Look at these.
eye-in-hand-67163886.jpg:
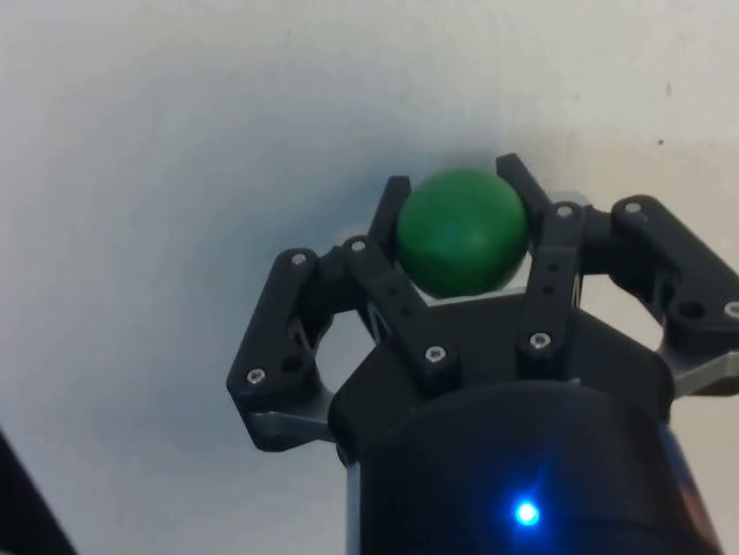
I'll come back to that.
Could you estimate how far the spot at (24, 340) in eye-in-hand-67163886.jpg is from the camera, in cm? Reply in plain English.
Roughly 35.3cm.
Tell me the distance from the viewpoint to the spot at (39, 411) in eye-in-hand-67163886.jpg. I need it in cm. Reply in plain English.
Approximately 38.7cm.
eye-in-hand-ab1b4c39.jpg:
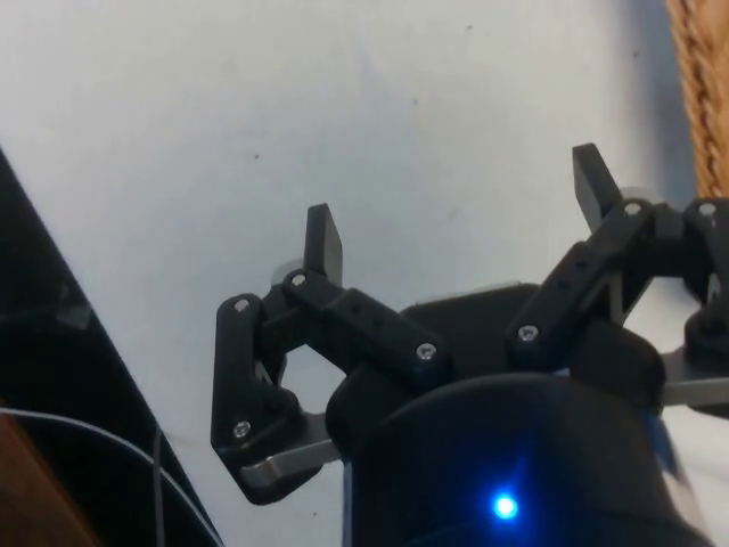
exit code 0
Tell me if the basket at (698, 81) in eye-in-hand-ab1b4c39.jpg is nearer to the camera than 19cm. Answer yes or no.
No
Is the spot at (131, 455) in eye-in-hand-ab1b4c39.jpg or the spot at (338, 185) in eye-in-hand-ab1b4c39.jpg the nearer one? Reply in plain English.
The spot at (338, 185) in eye-in-hand-ab1b4c39.jpg, by the look of it.
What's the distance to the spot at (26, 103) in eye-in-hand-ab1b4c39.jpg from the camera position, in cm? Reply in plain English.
46.6cm from the camera.
